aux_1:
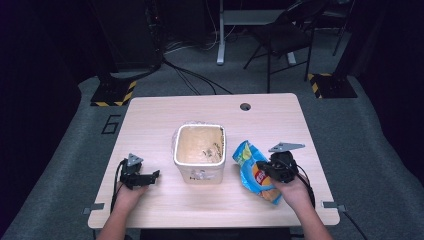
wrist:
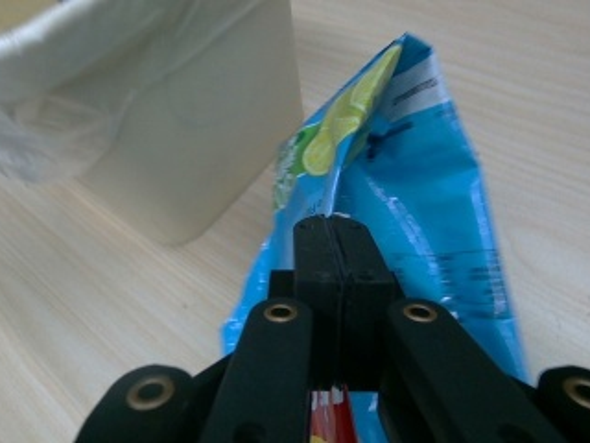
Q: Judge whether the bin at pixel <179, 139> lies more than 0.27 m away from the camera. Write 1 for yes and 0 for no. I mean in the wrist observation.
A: 0
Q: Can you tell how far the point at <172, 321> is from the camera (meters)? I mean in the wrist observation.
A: 0.226 m
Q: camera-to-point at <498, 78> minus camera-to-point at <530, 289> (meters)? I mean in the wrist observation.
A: 0.073 m
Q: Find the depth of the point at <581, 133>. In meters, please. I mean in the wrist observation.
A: 0.244 m
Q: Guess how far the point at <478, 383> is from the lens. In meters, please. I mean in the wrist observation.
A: 0.055 m
